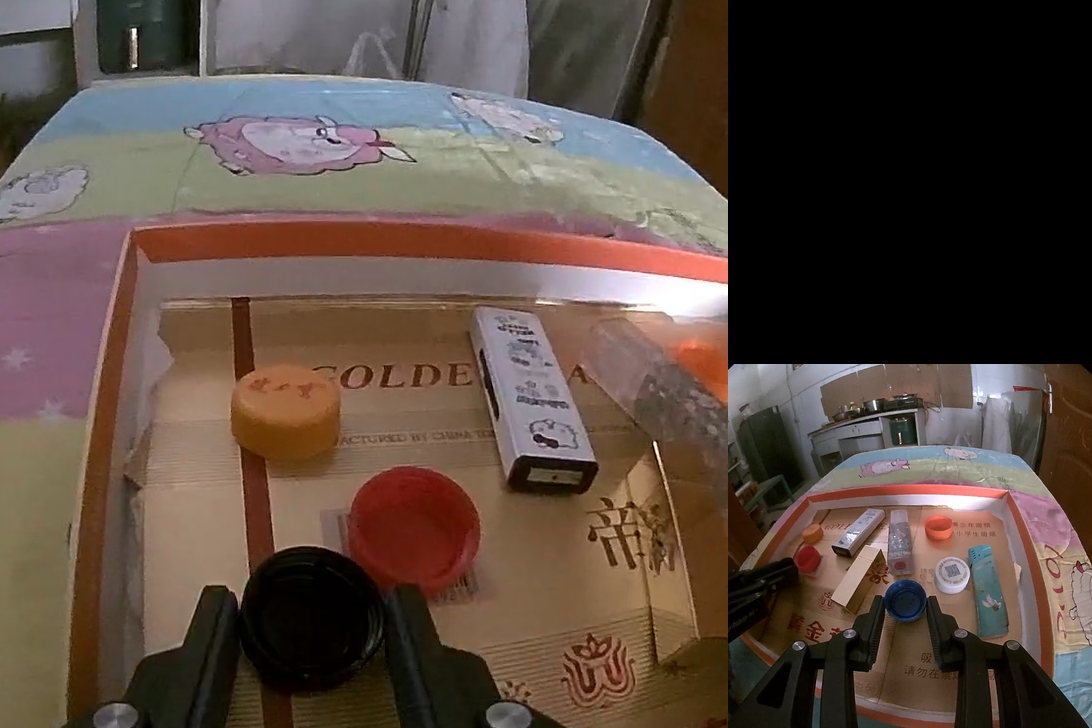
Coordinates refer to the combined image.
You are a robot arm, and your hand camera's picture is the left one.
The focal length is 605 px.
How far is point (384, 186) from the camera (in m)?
0.294
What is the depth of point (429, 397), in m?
0.183
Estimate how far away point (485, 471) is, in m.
0.163
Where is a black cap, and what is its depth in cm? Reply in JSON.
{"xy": [313, 631], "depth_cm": 12.1}
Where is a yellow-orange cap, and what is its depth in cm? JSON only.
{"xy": [285, 413], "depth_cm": 15.5}
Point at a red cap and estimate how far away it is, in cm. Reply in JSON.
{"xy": [417, 527], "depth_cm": 13.5}
